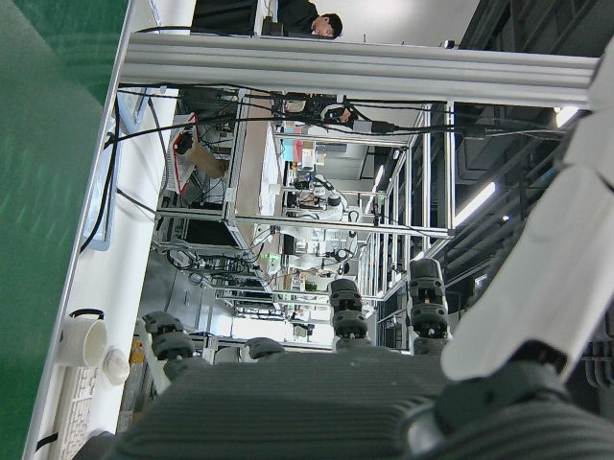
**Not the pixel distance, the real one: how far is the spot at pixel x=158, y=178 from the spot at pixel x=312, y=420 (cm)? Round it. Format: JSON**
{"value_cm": 125}

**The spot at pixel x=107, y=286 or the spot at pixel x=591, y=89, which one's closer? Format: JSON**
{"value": "spot at pixel x=591, y=89"}

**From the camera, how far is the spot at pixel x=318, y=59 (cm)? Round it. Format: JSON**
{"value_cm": 56}

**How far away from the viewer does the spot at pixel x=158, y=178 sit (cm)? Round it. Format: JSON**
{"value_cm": 125}

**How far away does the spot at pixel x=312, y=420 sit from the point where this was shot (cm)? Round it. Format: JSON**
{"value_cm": 9}

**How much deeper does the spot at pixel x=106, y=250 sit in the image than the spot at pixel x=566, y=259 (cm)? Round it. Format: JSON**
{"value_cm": 82}

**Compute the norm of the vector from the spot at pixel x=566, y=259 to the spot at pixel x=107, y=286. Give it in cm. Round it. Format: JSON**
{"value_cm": 101}

